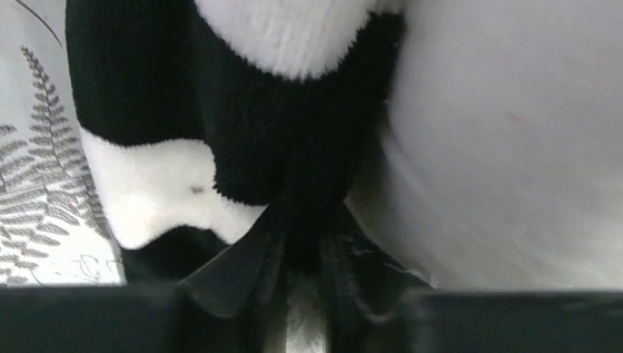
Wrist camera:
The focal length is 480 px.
Along the viewing direction, how far away is the pillowcase near (210,87)?
A: 0.101 m
B: 0.161 m
A
From this vantage point, how far off is the spot at pixel (317,190)?
A: 0.413 m
B: 0.214 m
C: 0.110 m
C
Which sits in front relative to the camera, the spot at pixel (562,257) or the spot at pixel (362,98)?
A: the spot at pixel (362,98)
B: the spot at pixel (562,257)
B
If I drew a straight line from the pillowcase near (210,87) to the spot at pixel (357,15), how long would it be?
A: 0.069 m
B: 0.020 m
C: 0.037 m
D: 0.128 m
C
What depth would a depth sensor at the camera report for the spot at pixel (245,79)?
A: 0.017 m
B: 0.053 m
C: 0.093 m
D: 0.030 m
C
What depth would a depth sensor at the camera report for the spot at pixel (433,234)?
A: 0.093 m
B: 0.050 m
A
Work out how far the spot at pixel (427,78) is from the camera's viewpoint.
A: 0.077 m
B: 0.118 m
A
What's the distance to the spot at pixel (357,15) from the camera position?
A: 0.080 m
B: 0.118 m
A
